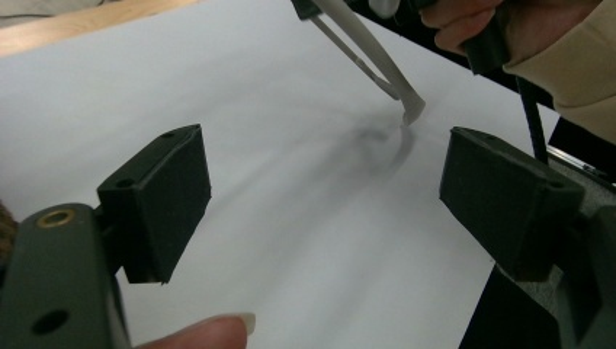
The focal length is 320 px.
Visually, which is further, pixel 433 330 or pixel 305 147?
pixel 305 147

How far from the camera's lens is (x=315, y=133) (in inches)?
13.13

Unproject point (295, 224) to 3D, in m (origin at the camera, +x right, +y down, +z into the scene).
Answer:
(-0.010, 0.041, 0.262)

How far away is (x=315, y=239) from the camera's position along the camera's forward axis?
0.842ft

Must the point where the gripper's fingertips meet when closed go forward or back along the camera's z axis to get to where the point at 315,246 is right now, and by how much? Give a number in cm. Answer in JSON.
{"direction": "forward", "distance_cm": 14.5}

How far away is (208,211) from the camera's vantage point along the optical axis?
256 mm

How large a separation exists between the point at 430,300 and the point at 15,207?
319 millimetres

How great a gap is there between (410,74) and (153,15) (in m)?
0.364

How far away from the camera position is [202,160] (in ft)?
0.333

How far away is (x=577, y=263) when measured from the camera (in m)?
0.067

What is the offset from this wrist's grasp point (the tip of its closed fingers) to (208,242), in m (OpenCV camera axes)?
(-0.081, 0.056, 0.133)

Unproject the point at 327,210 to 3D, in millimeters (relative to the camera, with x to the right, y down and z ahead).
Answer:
(17, 31, 277)

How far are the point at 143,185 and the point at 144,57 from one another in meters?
0.362

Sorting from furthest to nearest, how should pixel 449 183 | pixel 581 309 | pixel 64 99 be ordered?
1. pixel 64 99
2. pixel 449 183
3. pixel 581 309

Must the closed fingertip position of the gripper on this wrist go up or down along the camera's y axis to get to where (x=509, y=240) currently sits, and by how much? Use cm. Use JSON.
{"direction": "down", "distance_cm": 2.1}

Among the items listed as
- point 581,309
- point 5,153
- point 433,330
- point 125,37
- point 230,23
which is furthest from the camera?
point 230,23

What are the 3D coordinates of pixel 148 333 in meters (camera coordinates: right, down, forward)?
(-0.100, 0.100, 0.196)

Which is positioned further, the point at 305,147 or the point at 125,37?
the point at 125,37

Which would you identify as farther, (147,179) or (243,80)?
(243,80)

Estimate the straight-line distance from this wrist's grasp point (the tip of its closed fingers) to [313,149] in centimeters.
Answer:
21.2

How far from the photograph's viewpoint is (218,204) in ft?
0.860

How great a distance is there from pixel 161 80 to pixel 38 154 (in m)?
0.137

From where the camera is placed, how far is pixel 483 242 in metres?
0.088

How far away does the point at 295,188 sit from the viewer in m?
0.285

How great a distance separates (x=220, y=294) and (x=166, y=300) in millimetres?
35

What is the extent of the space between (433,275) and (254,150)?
19.2 cm

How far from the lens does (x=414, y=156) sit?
13.29 inches
